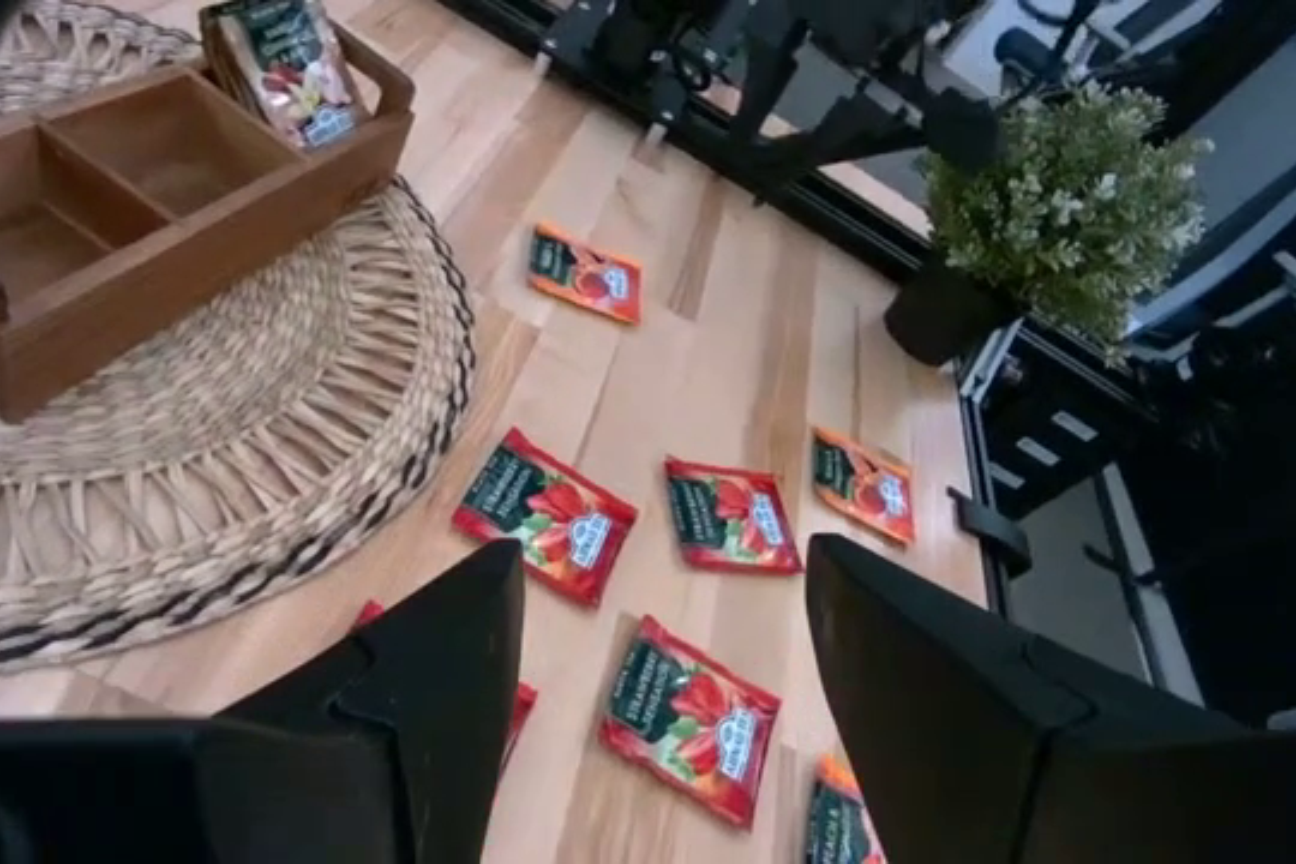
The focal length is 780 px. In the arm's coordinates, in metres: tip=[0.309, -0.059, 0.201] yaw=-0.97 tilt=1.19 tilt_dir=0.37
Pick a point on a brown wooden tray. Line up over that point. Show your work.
Brown wooden tray: at (44, 231)
Going straight down, the gripper lands: below the image
Error right in the image ≈ -0.174 m
Error up in the image ≈ 0.219 m
Image right, in the arm's axes = (cos(yaw), sin(yaw)) = (cos(-0.97), sin(-0.97)) = (0.565, -0.825)
Image up, in the arm's axes = (-sin(yaw), cos(yaw)) = (0.825, 0.565)
Move = error right · image right + error up · image up = -0.174 · (0.565, -0.825) + 0.219 · (0.825, 0.565) = (0.082, 0.267) m
Target = tip + move = (0.309, -0.059) + (0.082, 0.267) = (0.391, 0.208) m
Distance to move = √(0.082² + 0.267²) = 0.279 m
Lined up already (within 0.02 m)? 0.279 ≥ 0.02, so no
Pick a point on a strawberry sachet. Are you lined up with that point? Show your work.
Strawberry sachet: at (687, 718)
Going straight down, the gripper lands: below the image
Error right in the image ≈ 0.133 m
Error up in the image ≈ 0.085 m
Image right, in the arm's axes = (cos(yaw), sin(yaw)) = (cos(-0.97), sin(-0.97)) = (0.565, -0.825)
Image up, in the arm's axes = (-sin(yaw), cos(yaw)) = (0.825, 0.565)
Move = error right · image right + error up · image up = 0.133 · (0.565, -0.825) + 0.085 · (0.825, 0.565) = (0.145, -0.062) m
Target = tip + move = (0.309, -0.059) + (0.145, -0.062) = (0.454, -0.121) m
Distance to move = √(0.145² + (-0.062)²) = 0.158 m
Lined up (within 0.02 m)? 0.158 ≥ 0.02, so no
